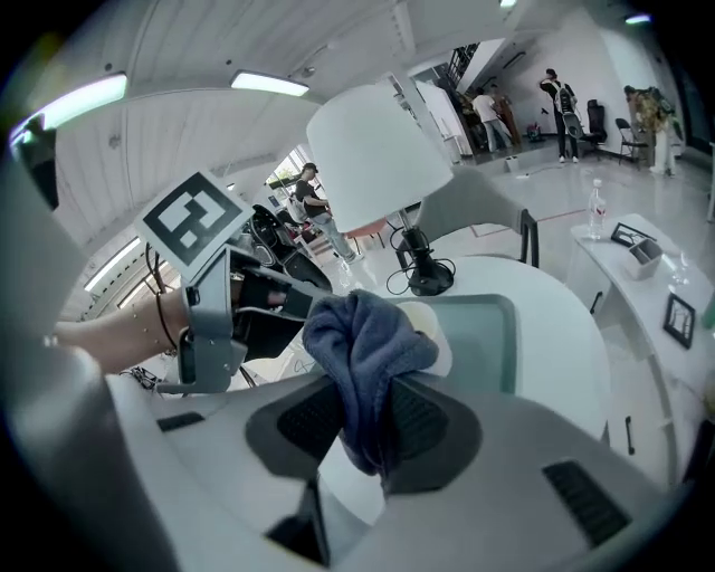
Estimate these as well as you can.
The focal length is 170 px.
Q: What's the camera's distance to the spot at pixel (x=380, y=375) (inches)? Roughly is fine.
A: 3 inches
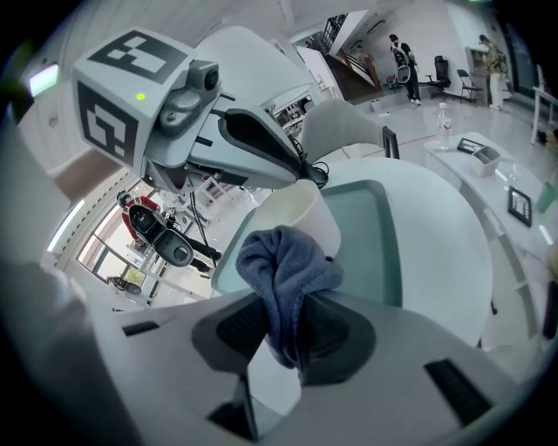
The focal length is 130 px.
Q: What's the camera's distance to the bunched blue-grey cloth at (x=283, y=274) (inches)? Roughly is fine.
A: 4 inches
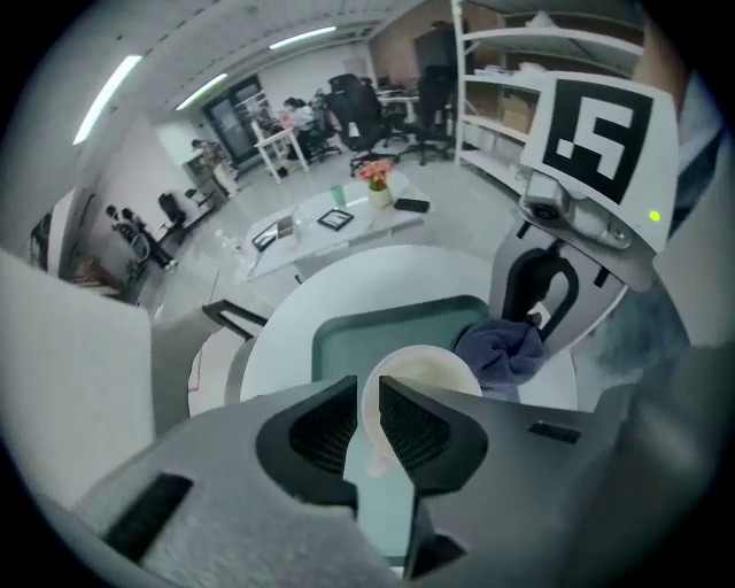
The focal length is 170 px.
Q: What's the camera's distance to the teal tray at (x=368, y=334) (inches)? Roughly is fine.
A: 9 inches
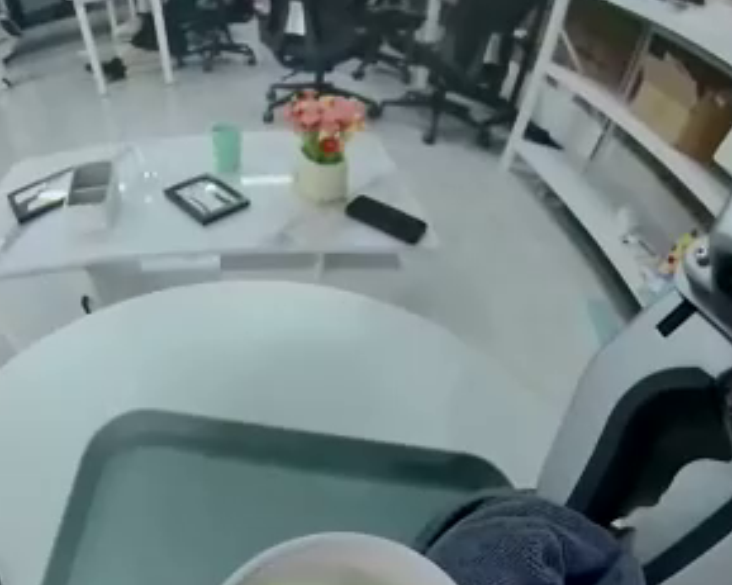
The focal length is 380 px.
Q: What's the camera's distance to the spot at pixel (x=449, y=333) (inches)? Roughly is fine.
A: 11 inches
